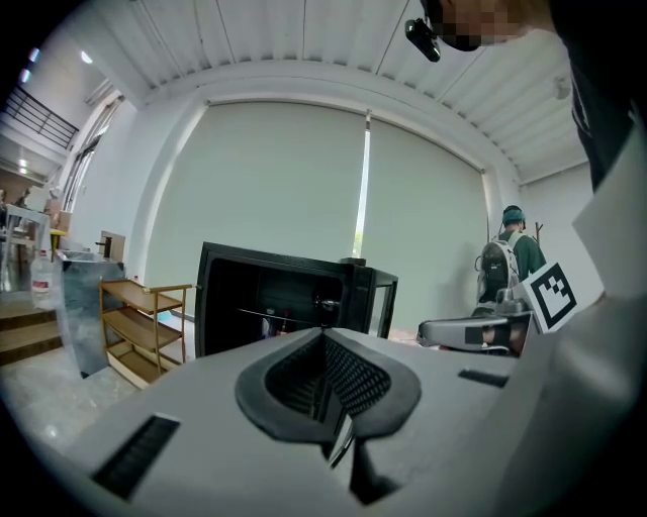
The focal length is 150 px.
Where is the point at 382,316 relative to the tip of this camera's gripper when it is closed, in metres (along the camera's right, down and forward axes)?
(0.228, 0.188, 0.455)

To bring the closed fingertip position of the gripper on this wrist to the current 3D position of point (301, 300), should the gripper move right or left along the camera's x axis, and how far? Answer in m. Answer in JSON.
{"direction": "left", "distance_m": 0.103}

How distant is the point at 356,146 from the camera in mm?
1204

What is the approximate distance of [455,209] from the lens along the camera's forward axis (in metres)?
1.299

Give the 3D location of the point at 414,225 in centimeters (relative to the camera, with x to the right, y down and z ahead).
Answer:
(80.4, -27.0, 121.5)

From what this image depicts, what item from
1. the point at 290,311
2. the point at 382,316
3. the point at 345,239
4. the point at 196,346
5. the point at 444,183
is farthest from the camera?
the point at 444,183

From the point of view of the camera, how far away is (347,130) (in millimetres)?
1208

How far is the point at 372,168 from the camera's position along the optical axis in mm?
1204

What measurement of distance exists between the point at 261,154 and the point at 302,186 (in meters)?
0.477

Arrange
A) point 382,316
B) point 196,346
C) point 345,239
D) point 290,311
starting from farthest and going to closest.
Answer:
point 345,239 > point 290,311 > point 382,316 > point 196,346

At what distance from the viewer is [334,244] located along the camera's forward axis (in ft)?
3.680

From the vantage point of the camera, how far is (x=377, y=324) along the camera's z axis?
56.7cm

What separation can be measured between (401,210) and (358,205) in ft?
1.320

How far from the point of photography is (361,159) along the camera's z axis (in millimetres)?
1199

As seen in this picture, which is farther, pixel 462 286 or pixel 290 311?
pixel 462 286

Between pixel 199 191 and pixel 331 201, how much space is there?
110.5 centimetres

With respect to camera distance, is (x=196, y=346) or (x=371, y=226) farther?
(x=371, y=226)

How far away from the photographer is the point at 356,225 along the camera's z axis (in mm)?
1150

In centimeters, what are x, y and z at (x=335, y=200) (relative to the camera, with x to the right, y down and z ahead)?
(9.0, -43.5, 114.5)

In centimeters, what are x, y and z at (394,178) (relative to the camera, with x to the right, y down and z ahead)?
(64.4, -70.9, 122.4)

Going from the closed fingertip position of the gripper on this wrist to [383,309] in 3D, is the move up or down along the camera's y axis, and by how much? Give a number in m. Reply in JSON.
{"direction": "down", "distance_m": 0.160}

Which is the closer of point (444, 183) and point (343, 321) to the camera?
point (343, 321)

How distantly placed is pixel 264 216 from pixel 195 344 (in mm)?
945

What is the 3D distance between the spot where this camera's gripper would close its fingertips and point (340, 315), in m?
0.232

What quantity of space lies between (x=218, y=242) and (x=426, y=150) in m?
2.215

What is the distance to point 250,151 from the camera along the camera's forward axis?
1.089m

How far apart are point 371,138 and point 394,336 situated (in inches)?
71.75
